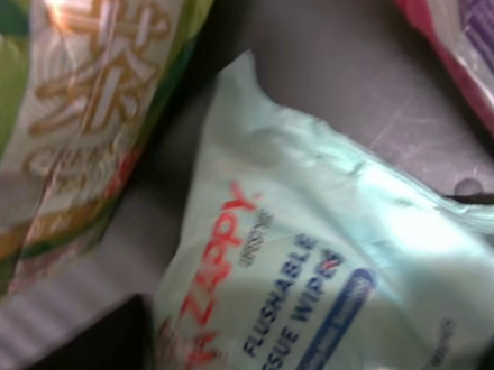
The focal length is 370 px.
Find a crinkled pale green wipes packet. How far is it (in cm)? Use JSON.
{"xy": [345, 280], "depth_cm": 6.9}
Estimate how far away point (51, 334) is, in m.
0.119
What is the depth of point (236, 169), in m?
0.077
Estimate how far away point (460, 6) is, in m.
0.056
